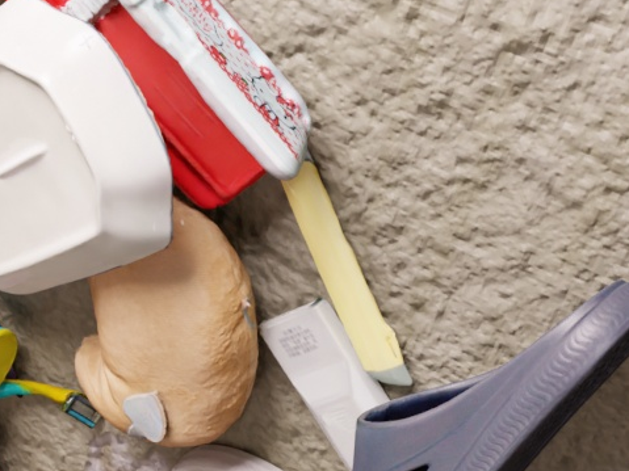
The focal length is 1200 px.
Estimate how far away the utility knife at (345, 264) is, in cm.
70.9
